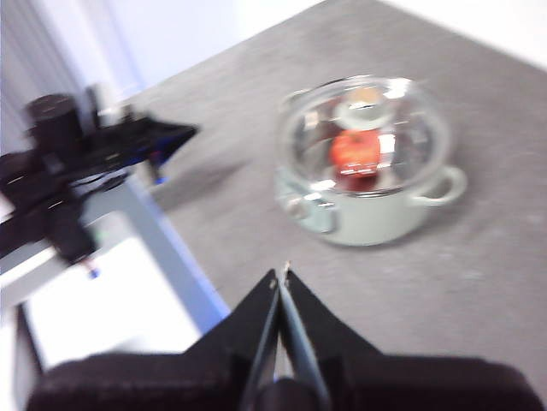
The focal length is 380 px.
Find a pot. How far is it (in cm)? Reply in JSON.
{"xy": [367, 200], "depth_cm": 48.3}
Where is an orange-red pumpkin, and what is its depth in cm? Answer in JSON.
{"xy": [355, 153], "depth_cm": 56.2}
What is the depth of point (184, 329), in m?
0.540
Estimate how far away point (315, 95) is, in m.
0.612
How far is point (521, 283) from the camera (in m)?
0.527
